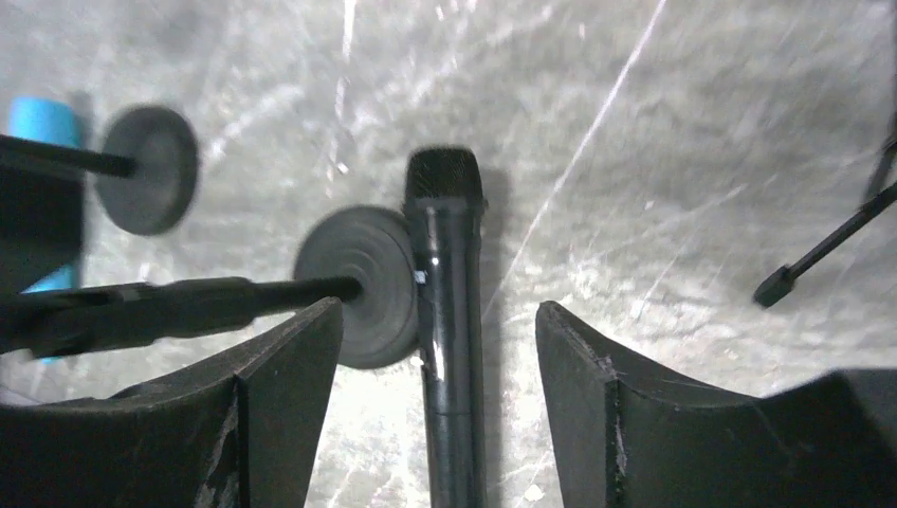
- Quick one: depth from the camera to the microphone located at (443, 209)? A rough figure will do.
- 25 cm
